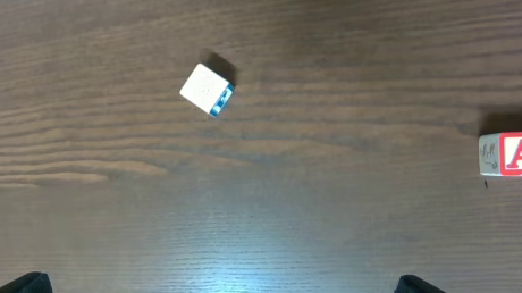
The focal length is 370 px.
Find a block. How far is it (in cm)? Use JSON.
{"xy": [207, 90], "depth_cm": 29.6}
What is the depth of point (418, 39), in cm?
29.2
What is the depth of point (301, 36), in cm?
31.1
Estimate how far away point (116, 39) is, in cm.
34.6
